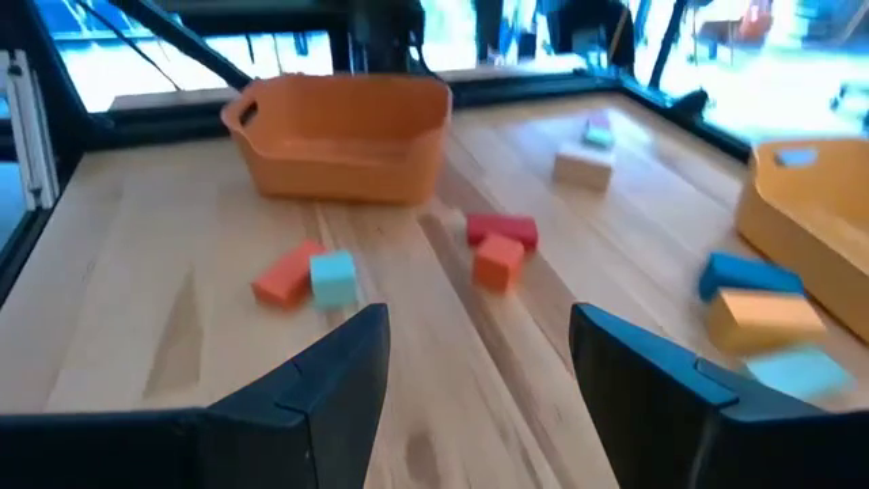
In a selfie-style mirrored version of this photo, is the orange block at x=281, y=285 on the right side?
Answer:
yes
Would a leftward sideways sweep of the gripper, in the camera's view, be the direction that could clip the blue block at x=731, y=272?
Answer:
no
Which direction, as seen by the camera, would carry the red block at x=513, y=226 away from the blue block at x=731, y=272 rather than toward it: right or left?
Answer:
left
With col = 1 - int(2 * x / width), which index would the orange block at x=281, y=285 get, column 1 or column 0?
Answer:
column 1
